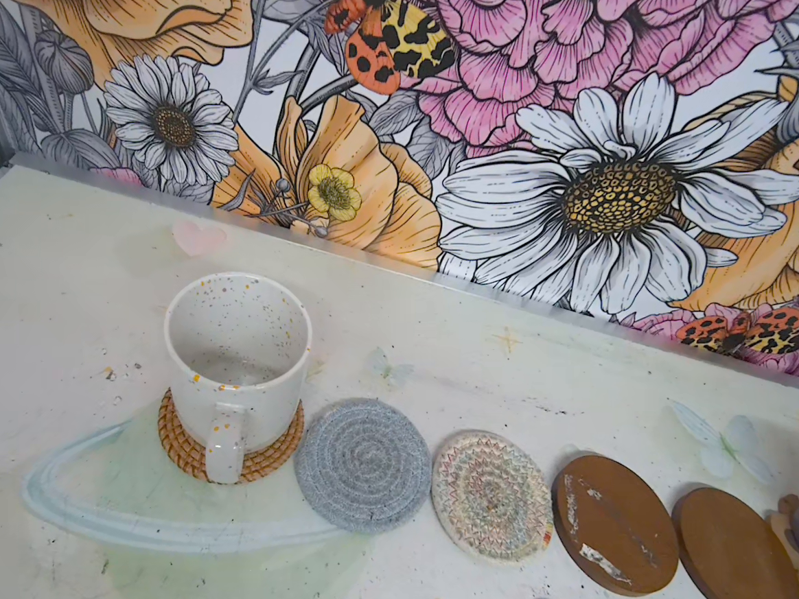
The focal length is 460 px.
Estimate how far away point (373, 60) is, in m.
0.40
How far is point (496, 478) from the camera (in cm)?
38.5
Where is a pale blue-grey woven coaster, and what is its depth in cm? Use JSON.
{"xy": [360, 463], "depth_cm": 36.3}
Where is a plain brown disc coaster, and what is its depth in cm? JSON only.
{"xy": [736, 556], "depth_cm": 39.5}
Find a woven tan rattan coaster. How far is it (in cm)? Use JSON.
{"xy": [264, 456], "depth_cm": 34.5}
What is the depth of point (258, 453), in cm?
34.5
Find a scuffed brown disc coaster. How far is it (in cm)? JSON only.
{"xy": [614, 525], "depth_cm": 38.2}
